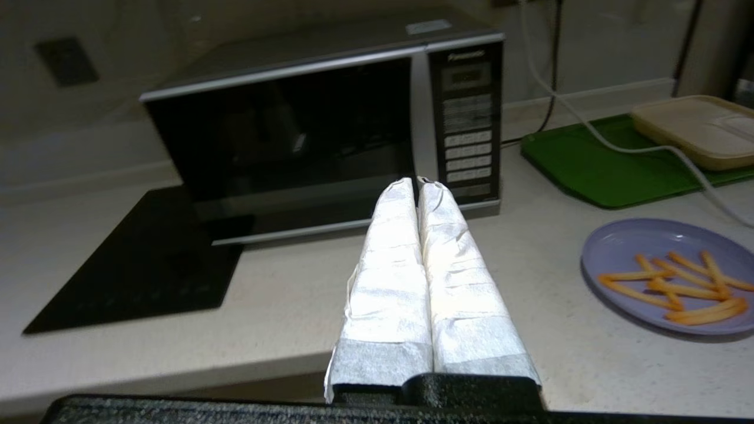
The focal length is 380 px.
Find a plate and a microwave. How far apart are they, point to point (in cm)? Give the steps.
Plate: pixel (627, 237), depth ~ 52.7 cm
Microwave: pixel (313, 113), depth ~ 51.3 cm
Offset in the image plane ~ 46.8 cm
Depth offset = 52.7 - 51.3 = 1.4 cm
Distance = sqrt(offset in the image plane**2 + depth offset**2) = sqrt(46.8**2 + 1.4**2) = 46.8 cm
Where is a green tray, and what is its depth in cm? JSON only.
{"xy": [616, 180], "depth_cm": 64.9}
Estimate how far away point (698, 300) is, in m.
0.433
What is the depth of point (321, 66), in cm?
48.0
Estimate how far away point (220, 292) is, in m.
0.564
